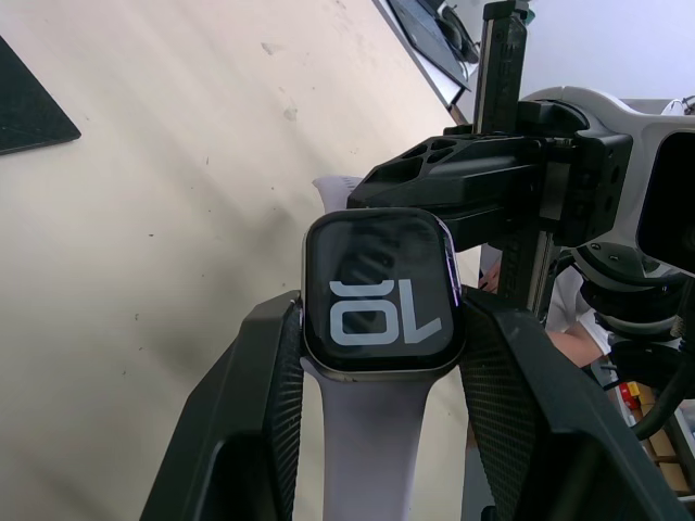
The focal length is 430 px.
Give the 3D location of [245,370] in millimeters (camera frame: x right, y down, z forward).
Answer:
(-15, 18, 67)

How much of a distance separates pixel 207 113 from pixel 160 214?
74 millimetres

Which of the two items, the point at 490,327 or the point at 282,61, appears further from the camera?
the point at 282,61

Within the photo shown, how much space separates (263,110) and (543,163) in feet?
0.579

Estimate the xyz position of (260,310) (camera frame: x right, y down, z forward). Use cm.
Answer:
(-1.6, 1.1, 8.8)

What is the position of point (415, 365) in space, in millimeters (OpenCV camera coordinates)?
(15, 22, 85)

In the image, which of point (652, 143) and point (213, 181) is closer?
point (652, 143)

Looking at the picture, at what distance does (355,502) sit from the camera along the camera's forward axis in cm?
9.6

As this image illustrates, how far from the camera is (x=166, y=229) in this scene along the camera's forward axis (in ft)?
0.547

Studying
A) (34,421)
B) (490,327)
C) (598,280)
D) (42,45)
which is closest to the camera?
(490,327)

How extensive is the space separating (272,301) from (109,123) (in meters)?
0.124

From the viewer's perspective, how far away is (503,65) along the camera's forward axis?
0.140 meters

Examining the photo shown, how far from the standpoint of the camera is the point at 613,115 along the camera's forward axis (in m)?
0.139

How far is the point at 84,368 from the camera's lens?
0.124m

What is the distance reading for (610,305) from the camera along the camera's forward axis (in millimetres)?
262

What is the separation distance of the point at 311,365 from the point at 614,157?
0.111m

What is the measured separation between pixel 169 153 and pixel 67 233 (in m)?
0.063

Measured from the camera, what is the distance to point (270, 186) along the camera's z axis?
0.750 ft

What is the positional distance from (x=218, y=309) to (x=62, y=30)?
0.426ft

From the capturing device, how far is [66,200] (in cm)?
14.1

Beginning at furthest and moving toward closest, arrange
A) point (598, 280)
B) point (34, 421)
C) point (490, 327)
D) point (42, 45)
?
point (598, 280) → point (42, 45) → point (34, 421) → point (490, 327)

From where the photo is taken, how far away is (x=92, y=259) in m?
0.140
